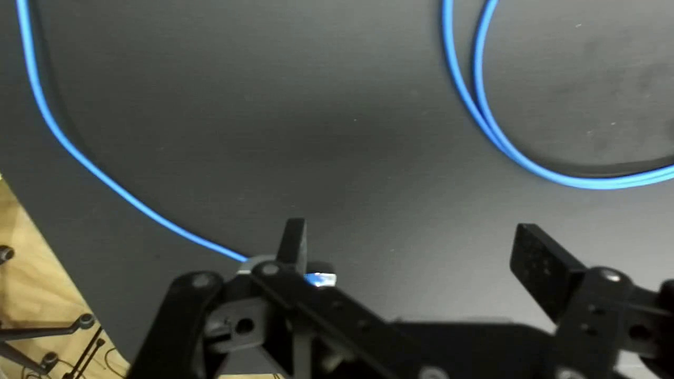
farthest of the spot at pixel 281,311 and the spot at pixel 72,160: the spot at pixel 72,160
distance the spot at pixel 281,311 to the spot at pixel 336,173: 27.5 centimeters
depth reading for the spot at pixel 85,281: 48.0 centimeters
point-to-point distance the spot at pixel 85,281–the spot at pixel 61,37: 29.5 centimeters
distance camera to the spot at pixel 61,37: 33.2 centimeters
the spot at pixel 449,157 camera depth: 35.2 centimeters
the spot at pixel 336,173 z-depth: 37.2 centimeters
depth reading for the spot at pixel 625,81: 30.5 centimeters
